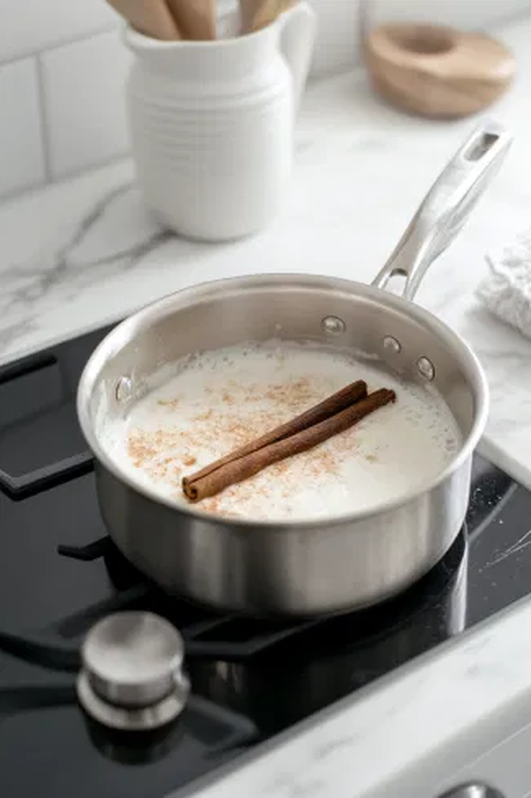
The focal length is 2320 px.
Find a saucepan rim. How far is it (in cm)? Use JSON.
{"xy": [303, 283], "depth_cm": 111.9}
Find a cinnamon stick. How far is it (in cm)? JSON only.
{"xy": [283, 448], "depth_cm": 106.3}
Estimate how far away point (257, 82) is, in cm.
122.2
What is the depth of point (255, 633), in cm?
101.0
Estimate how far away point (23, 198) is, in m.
1.329
